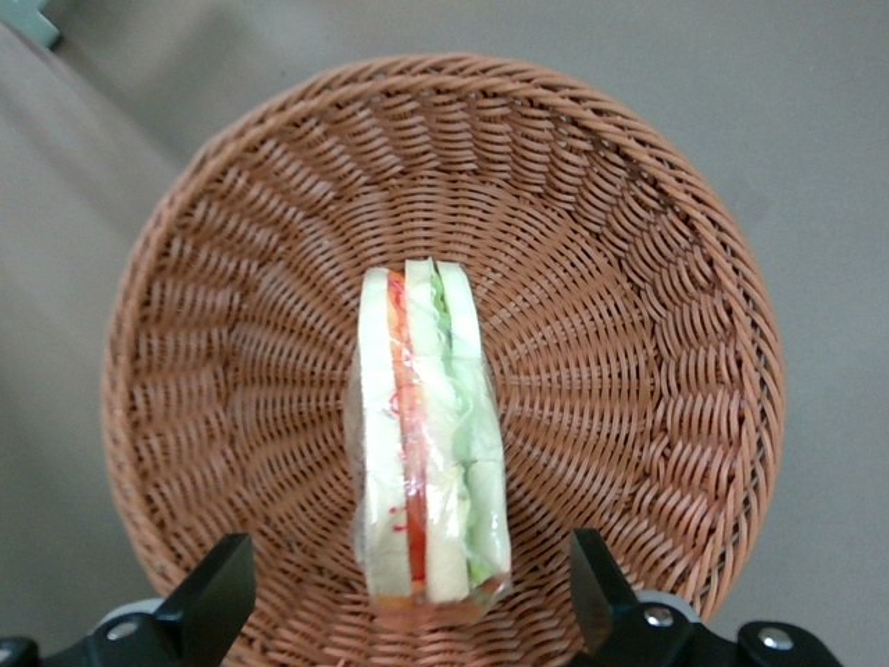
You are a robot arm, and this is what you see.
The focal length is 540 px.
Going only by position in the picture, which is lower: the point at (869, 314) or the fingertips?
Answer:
The fingertips
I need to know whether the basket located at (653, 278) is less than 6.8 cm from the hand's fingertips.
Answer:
No
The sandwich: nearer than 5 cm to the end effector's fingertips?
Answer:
Yes
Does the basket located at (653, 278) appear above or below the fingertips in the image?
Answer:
Above
